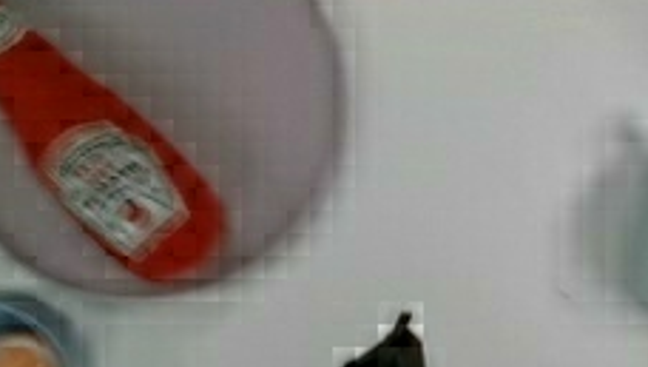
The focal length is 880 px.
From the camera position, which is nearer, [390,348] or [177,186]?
[390,348]

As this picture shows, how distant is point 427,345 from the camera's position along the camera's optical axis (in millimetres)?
573

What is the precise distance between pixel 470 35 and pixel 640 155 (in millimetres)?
137

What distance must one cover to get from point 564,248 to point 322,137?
0.573 ft

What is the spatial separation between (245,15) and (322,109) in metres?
0.078

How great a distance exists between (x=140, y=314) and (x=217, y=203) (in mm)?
95

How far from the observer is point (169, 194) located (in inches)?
21.52

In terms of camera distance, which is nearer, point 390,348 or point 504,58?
point 390,348

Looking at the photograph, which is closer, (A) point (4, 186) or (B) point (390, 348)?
(B) point (390, 348)

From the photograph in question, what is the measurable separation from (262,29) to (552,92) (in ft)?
0.638

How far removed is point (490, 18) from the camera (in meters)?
0.578

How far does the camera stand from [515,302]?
569 millimetres

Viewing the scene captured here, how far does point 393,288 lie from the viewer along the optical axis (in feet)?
1.884

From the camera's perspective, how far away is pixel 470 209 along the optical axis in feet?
1.880

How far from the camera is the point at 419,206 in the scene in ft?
1.888

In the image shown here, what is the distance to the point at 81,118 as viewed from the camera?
54.6 cm

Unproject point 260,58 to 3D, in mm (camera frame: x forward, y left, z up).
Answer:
(573, 41, 81)

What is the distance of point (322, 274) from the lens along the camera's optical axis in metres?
0.578

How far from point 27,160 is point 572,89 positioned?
0.355m

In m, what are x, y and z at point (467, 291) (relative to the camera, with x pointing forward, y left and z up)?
(0.571, -0.094, -0.071)

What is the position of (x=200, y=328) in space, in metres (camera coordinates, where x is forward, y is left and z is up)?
(0.583, 0.081, -0.096)
